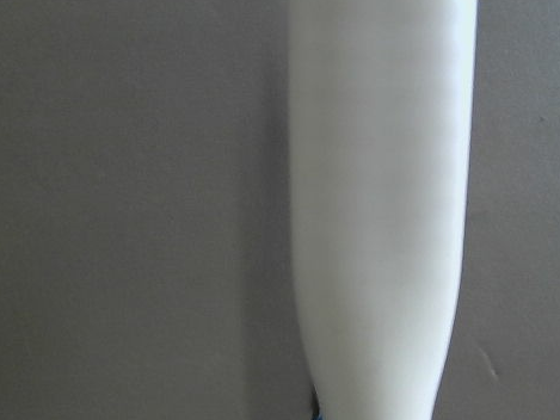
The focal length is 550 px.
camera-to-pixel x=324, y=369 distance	116 millimeters
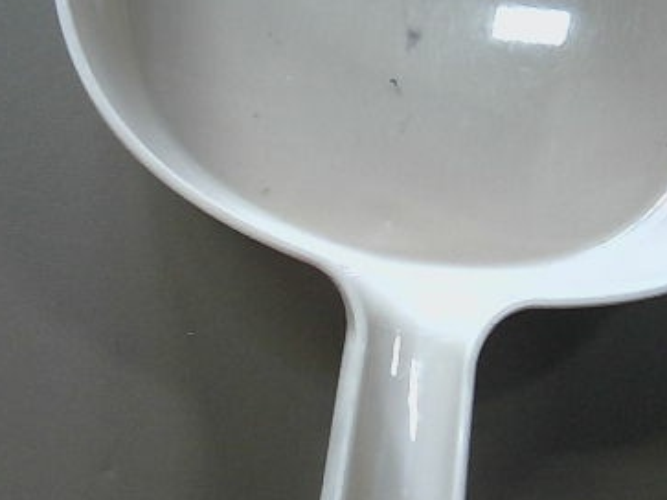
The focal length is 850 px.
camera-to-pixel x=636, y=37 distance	282 millimeters
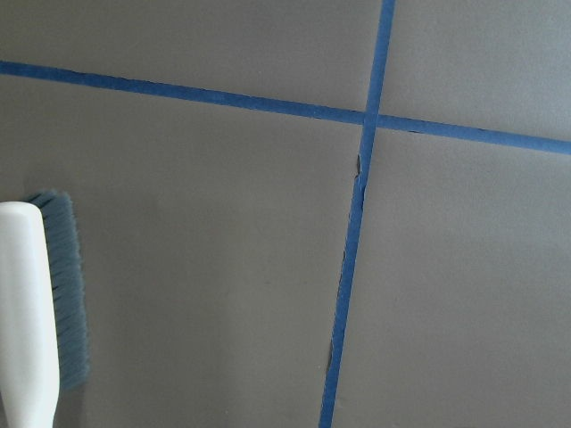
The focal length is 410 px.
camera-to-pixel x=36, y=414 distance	269 millimeters
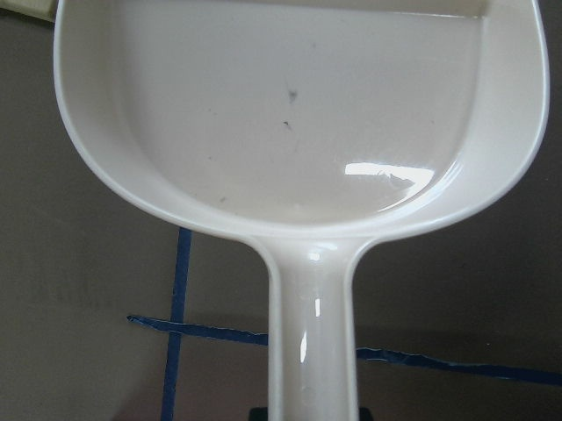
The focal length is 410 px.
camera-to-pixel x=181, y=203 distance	184 millimeters
